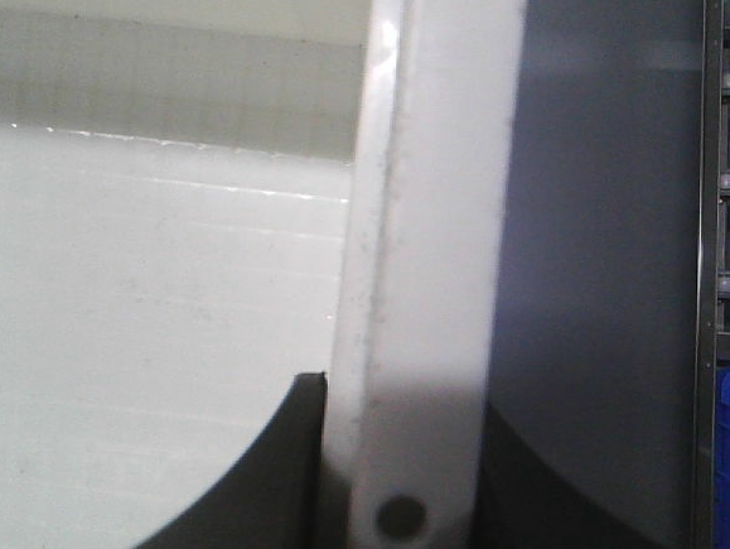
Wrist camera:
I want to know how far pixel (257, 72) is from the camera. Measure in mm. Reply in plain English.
From the viewpoint of this photo, pixel (257, 72) is 335 millimeters away.
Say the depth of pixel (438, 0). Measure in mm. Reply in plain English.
Seen from the camera, pixel (438, 0) lies at a depth of 77 millimeters.
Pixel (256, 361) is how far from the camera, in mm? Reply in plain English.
Along the camera's viewing axis, pixel (256, 361) is 318 millimeters out.
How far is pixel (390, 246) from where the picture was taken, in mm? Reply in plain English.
Pixel (390, 246) lies at roughly 78 millimeters from the camera.
